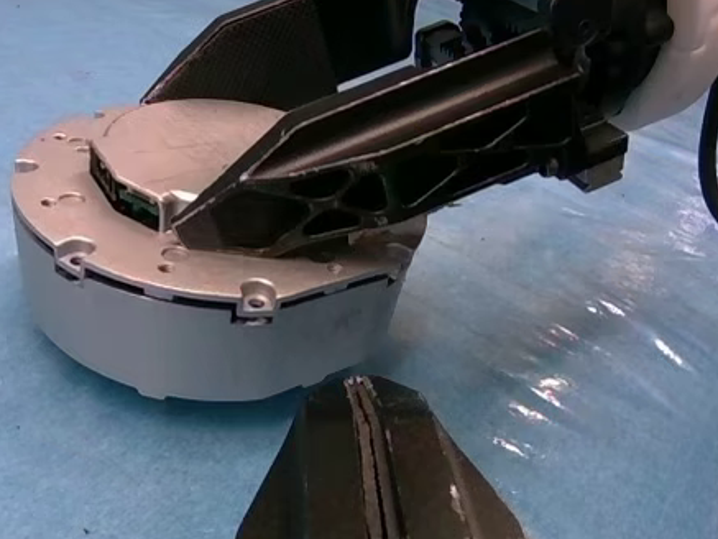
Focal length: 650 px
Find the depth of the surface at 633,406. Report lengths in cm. 17.8 centimeters from the camera.
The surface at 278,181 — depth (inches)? 4.3 inches.
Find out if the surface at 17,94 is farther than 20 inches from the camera No.
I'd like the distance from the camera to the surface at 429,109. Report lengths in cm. I'd estimate 11.1 centimeters.
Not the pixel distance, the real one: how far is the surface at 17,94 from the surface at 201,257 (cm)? Roughly 18.5 centimeters in a straight line.
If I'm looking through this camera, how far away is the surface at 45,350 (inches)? I'd estimate 5.4 inches.
